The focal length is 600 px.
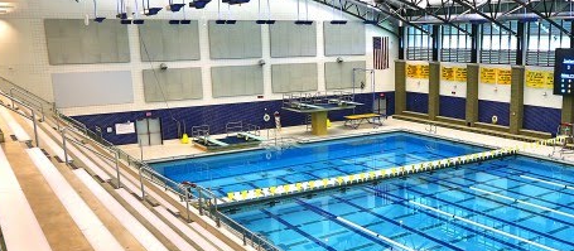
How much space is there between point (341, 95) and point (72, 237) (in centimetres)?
2637

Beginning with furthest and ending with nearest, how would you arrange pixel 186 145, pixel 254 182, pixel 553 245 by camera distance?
pixel 186 145
pixel 254 182
pixel 553 245

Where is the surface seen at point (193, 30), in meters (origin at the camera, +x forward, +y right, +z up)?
(26.87, -3.76, 3.95)

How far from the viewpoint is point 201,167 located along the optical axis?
22524mm

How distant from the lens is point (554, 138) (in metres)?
22.4

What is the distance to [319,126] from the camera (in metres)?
26.7

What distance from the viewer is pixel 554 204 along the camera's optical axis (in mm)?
15284

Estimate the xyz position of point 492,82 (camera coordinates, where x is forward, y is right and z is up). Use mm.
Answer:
(25344, 9015, 1934)

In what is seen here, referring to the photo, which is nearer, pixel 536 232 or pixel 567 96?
pixel 536 232

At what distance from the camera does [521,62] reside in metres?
24.1

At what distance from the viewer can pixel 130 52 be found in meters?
26.1

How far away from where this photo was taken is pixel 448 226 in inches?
555

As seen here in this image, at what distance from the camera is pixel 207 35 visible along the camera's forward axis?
27.2m

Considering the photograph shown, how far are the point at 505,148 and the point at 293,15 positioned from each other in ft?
39.4

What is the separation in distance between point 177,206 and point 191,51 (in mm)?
15670

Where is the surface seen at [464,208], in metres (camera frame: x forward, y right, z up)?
(15.52, 4.79, -2.23)

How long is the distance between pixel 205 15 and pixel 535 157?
15135 millimetres

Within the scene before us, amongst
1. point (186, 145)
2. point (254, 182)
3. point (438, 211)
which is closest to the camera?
point (438, 211)

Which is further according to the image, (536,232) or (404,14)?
(404,14)

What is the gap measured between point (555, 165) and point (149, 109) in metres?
16.6

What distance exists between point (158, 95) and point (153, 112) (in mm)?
770

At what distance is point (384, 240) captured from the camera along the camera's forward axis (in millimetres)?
13422

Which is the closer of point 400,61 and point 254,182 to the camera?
point 254,182
